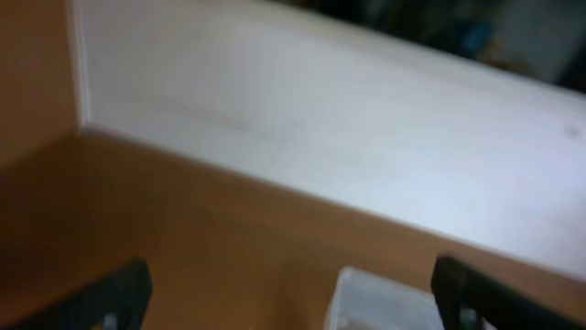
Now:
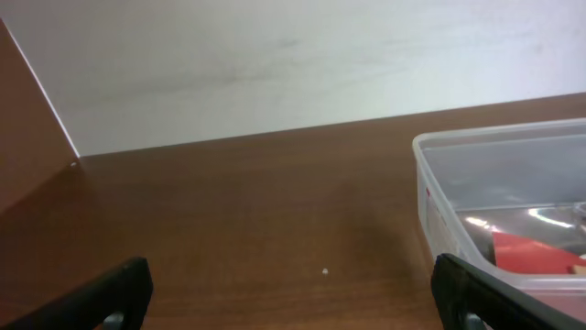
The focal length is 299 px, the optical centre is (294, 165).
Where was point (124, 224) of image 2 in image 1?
[114, 227]
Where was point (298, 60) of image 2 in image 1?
[297, 139]
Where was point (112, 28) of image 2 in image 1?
[158, 50]
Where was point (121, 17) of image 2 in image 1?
[170, 46]
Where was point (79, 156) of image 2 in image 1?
[84, 124]
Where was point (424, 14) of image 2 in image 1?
[400, 149]
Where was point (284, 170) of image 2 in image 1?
[251, 226]
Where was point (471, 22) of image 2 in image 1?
[429, 169]
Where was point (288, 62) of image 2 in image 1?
[289, 136]
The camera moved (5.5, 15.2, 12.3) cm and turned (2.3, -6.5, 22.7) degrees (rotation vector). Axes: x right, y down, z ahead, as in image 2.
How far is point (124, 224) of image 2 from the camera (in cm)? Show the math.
Same point in image 1: (114, 227)
Lens distortion: small
With the camera's turn undone = (114, 227) rotated by (-2.3, 6.5, -22.7) degrees = (192, 292)
Shift in x = 192 - 124 = 68 px
Pixels from centre = 192 - 294 = -102 px
Depth = (focal length · move right - pixels from centre · move ahead) / shift = (299 · 5.5 - (-102) · 12.3) / 68 = (1644.5 - (-1254.6)) / 68 = 2899.1 / 68 = 42.6 cm
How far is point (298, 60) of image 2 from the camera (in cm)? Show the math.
Same point in image 1: (297, 139)
Lens distortion: small
With the camera's turn undone = (297, 139) rotated by (-2.3, 6.5, -22.7) degrees = (322, 145)
Shift in y = 145 - 60 = 85 px
Pixels from centre = 145 - 165 = -20 px
Depth = (focal length · move down - pixels from centre · move ahead) / shift = (299 · 15.2 - (-20) · 12.3) / 85 = (4544.8 - (-246)) / 85 = 4790.8 / 85 = 56.4 cm
